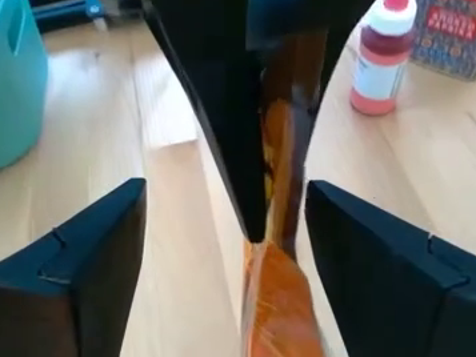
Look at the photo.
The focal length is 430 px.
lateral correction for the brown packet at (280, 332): right
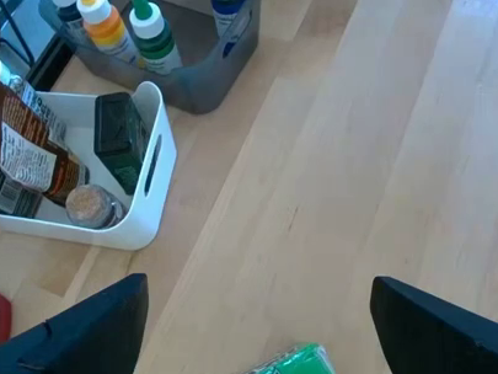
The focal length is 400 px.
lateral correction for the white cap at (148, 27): left
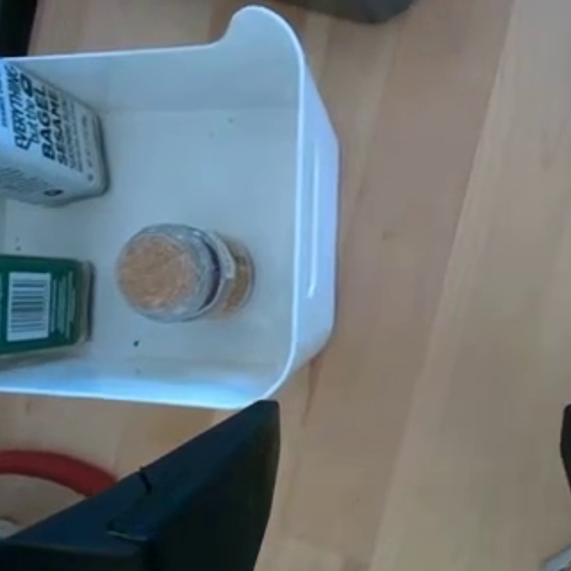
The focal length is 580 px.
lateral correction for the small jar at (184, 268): left
